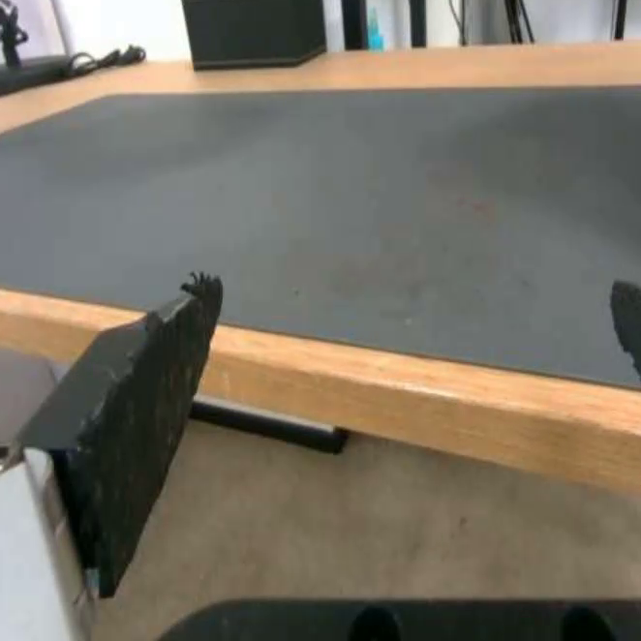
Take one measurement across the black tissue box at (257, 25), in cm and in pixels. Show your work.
True size ≈ 22.9 cm
Edges: (188, 33), (323, 18)
Size in the image = √((323 − 188)² + (33 − 18)²) = 136 px
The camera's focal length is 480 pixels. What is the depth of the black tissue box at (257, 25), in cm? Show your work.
Distance = focal length × true size / size in the image = 480 × 22.9 / 136 = 80.8 cm
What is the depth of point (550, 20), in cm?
285.1
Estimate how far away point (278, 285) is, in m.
0.288
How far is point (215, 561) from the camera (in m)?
1.081
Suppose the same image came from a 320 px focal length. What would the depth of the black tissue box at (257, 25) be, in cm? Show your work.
Distance = focal length × true size / size in the image = 320 × 22.9 / 136 = 53.9 cm
